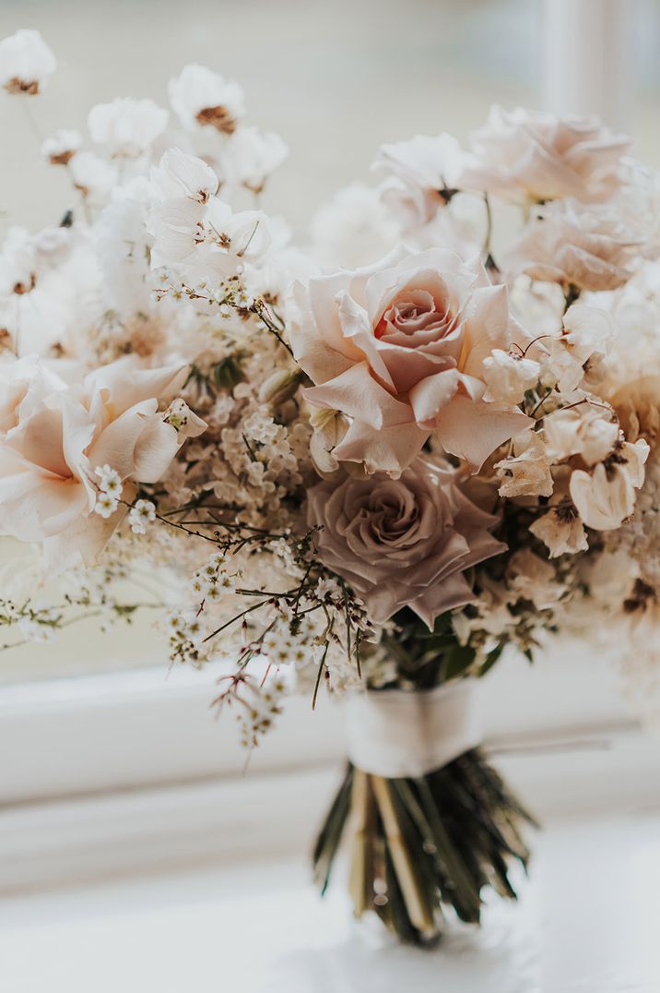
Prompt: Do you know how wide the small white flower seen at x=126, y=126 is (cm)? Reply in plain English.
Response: 3.6cm, roughly.

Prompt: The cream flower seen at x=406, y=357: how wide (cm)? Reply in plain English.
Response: 9.5cm or so.

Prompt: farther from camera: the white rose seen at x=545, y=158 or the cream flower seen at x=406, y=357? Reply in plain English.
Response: Looks like the white rose.

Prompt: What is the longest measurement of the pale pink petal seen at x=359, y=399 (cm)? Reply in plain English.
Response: About 4.2cm, I think.

